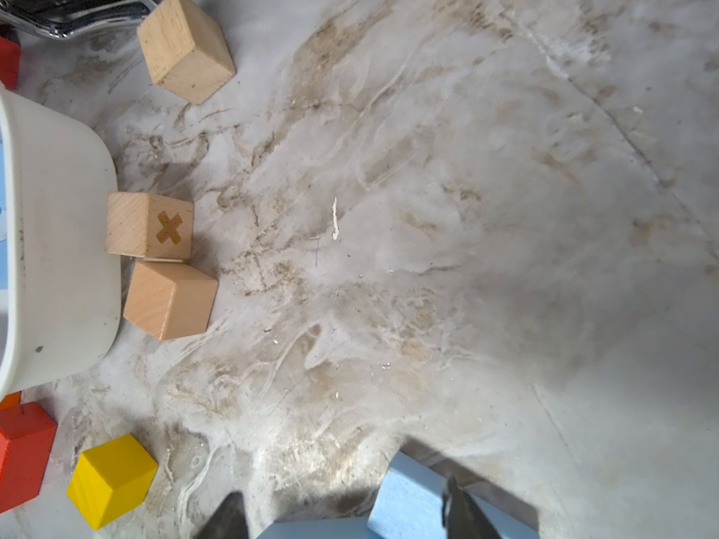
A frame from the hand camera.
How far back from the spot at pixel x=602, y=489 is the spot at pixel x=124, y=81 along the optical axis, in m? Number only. 0.096
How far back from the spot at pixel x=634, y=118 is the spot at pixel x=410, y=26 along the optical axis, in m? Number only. 0.031
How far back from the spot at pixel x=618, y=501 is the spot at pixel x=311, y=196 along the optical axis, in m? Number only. 0.049
